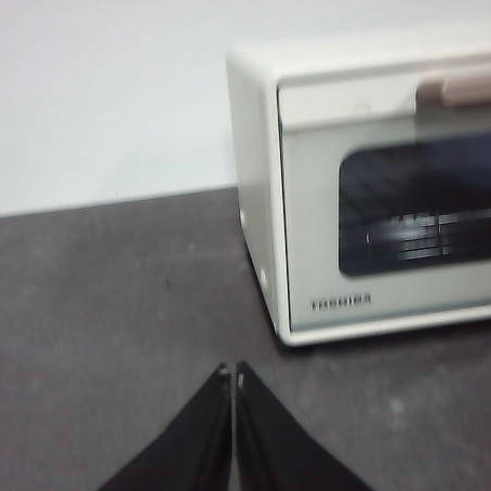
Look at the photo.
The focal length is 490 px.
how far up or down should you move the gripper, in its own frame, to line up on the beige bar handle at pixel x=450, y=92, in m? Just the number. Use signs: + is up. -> 0.063
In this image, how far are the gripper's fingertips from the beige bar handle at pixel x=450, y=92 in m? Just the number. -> 0.189
